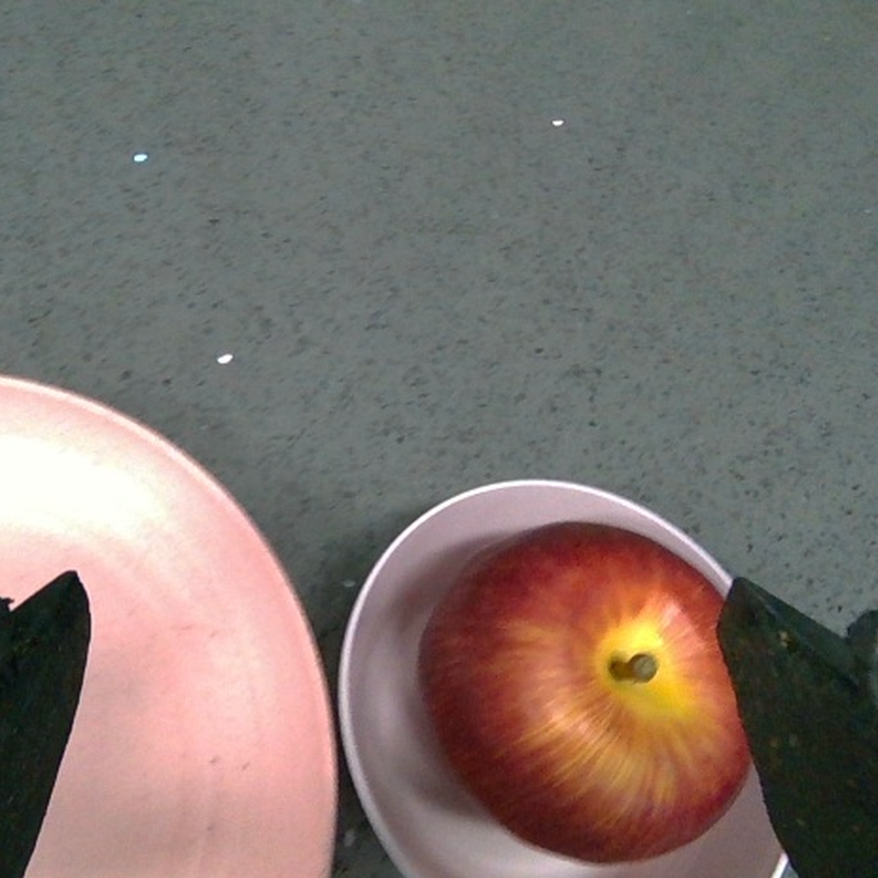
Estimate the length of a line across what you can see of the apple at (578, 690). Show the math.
Actual size ≈ 7.4 cm
Edge pixels: (550, 526), (608, 862)
Size in pixels = √((608 − 550)² + (862 − 526)²) = 341 px
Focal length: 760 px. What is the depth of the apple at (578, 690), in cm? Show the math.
Distance = focal length × actual size ÷ size in pixels = 760 × 7.4 ÷ 341 = 16.5 cm
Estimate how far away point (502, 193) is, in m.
0.34
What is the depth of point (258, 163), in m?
0.33
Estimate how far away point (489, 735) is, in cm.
16.8
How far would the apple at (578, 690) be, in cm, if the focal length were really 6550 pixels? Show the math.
Distance = focal length × actual size ÷ size in pixels = 6550 × 7.4 ÷ 341 = 142.1 cm
